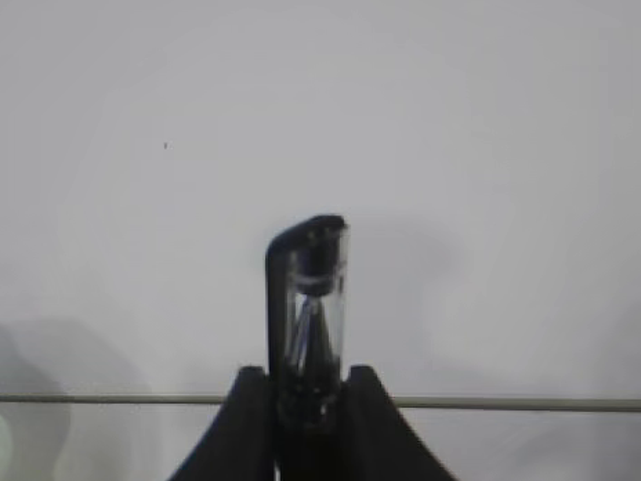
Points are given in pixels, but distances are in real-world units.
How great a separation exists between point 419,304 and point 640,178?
0.380ft

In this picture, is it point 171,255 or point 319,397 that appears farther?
point 171,255

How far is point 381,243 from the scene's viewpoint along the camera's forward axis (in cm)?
33.8

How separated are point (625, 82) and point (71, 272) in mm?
318

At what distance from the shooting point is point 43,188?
0.447 m

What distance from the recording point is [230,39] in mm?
476

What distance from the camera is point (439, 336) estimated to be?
30.1 cm

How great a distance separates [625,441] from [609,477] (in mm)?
15

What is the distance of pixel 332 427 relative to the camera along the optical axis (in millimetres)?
105

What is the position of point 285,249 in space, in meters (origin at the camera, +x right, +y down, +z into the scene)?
(-0.005, 0.001, 0.100)

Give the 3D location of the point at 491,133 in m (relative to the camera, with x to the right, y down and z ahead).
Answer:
(0.089, -0.056, 0.356)

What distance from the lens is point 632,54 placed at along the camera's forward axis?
35.6cm

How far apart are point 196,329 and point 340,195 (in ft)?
0.339

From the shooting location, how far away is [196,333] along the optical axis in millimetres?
342

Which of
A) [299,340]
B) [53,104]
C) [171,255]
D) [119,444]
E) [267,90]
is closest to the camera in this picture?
[299,340]

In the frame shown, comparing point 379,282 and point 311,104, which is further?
point 311,104

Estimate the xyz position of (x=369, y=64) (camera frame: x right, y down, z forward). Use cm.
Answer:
(3.0, -10.7, 41.5)

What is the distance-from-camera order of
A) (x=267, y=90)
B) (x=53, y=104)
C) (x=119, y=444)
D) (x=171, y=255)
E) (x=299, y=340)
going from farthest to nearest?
(x=53, y=104) > (x=267, y=90) > (x=171, y=255) > (x=119, y=444) > (x=299, y=340)

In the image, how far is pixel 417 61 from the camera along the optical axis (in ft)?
1.324

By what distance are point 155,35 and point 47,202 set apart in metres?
0.156

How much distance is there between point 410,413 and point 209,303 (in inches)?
4.83

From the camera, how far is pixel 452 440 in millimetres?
273

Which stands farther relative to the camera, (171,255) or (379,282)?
(171,255)
